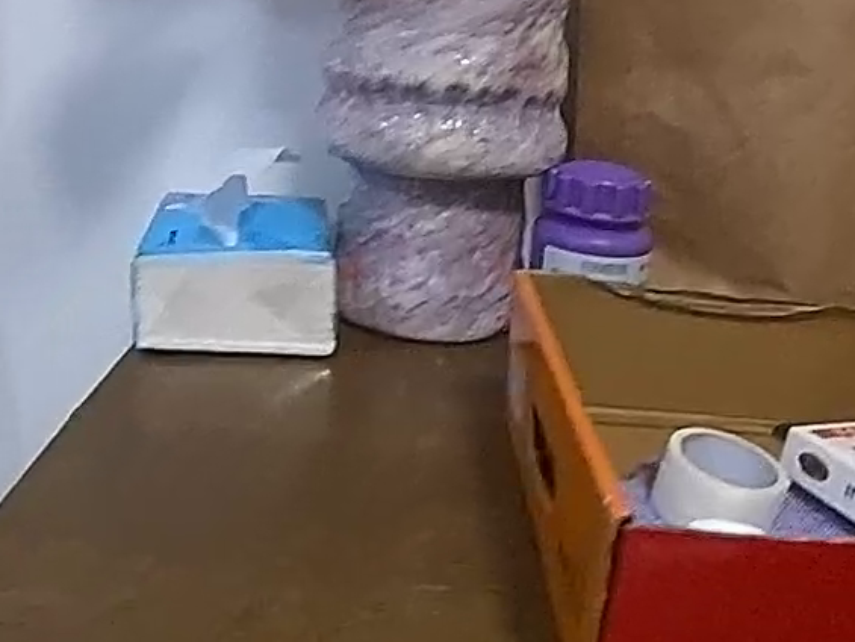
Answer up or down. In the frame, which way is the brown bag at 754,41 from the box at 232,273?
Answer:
up
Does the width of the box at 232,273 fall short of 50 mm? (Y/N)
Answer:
N
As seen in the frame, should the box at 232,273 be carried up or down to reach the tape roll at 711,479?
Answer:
down
